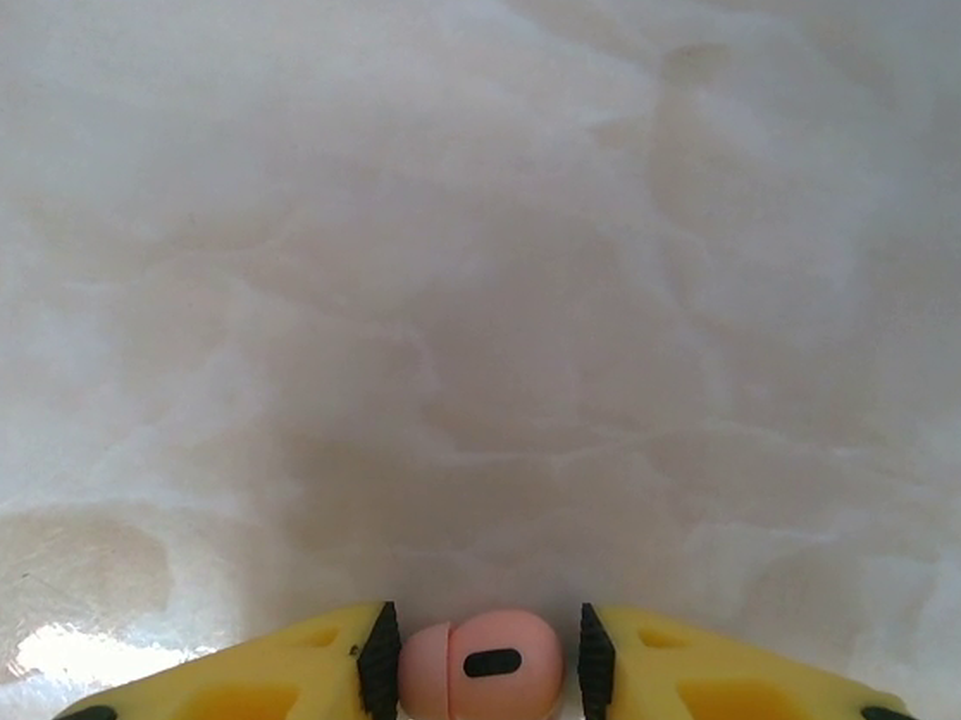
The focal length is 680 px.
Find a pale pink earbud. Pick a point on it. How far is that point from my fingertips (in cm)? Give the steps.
Where the fingertips would meet: pixel (490, 637), depth ≈ 9.3 cm
Pale pink earbud: pixel (483, 676), depth ≈ 8.6 cm
Ahead = object depth - fingertip depth = 8.6 - 9.3 = -0.7 cm
Right of the fingertips ≈ -0.1 cm
Down from the fingertips ≈ 0.2 cm
Distance = √(ahead² + right² + down²) = √((-0.7)² + (-0.1)² + 0.2²) = 0.7 cm
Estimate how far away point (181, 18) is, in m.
0.082
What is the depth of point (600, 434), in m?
0.092
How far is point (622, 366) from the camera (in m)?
0.091
